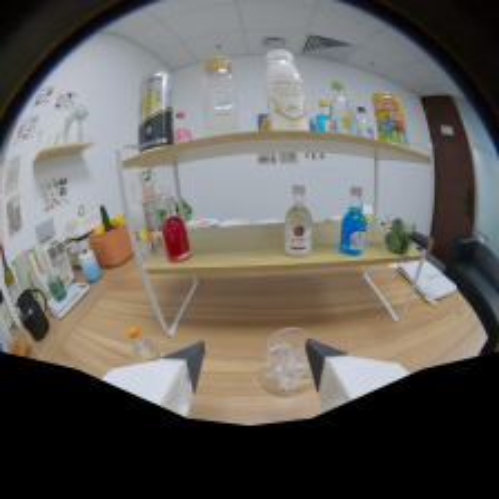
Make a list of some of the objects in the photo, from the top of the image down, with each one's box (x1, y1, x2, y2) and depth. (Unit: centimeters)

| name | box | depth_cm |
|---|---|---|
| glass jar with cork lid | [203, 56, 238, 136] | 18.6 |
| black beverage can | [138, 71, 174, 151] | 19.8 |
| white bottle | [330, 82, 352, 134] | 18.4 |
| blue liquid bottle | [316, 100, 332, 131] | 27.7 |
| white bottle | [356, 107, 374, 138] | 26.2 |
| two-tier wooden shelf | [116, 131, 430, 336] | 31.6 |
| white bottle | [285, 185, 312, 256] | 25.1 |
| blue liquid bottle | [339, 187, 368, 256] | 24.4 |
| red liquid bottle | [163, 207, 192, 263] | 26.9 |
| small bottle with orange cap | [127, 325, 158, 361] | 23.2 |
| clear glass cup | [267, 327, 310, 392] | 20.6 |

